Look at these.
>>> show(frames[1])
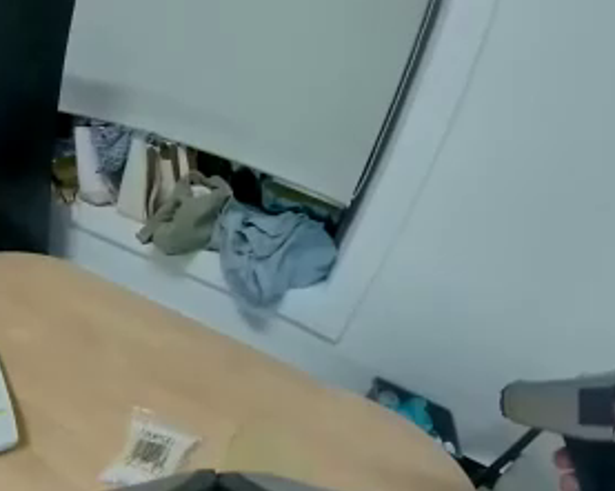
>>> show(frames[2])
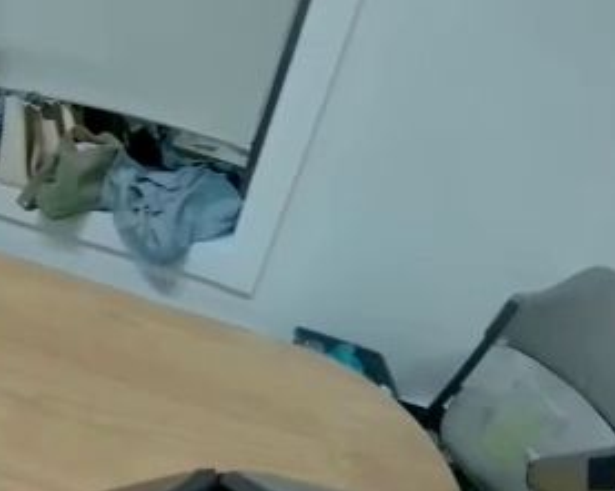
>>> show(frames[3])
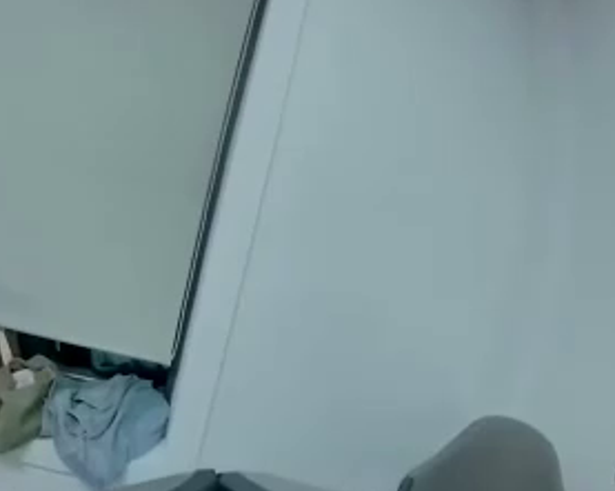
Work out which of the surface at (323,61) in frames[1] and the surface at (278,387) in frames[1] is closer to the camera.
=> The surface at (278,387) in frames[1]
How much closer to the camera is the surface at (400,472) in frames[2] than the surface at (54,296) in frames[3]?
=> 494 mm
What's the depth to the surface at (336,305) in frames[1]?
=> Approx. 954 mm
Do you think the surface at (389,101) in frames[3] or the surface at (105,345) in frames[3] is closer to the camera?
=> The surface at (105,345) in frames[3]
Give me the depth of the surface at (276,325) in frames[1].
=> Approx. 1007 mm
